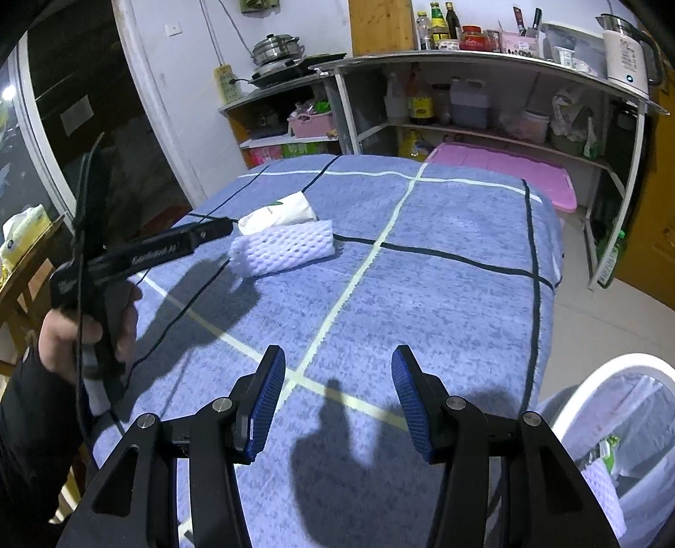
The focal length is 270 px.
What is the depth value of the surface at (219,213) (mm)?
431
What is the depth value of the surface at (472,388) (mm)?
145
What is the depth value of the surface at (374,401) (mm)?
158
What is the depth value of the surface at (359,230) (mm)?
295
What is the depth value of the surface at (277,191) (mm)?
432
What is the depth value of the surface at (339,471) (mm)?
129
